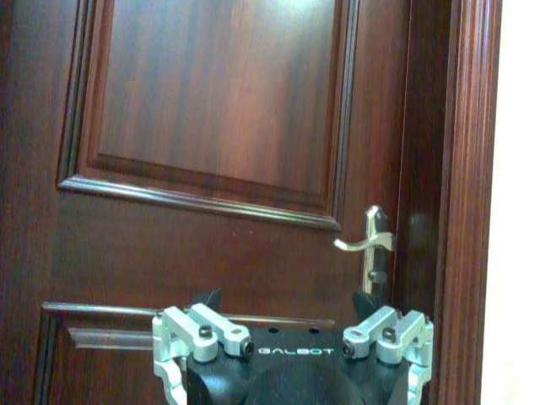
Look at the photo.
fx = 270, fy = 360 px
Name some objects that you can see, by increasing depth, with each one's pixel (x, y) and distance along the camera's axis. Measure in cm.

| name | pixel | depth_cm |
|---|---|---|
| brown wooden door | [155, 153] | 42.2 |
| metal door handle | [378, 240] | 45.6 |

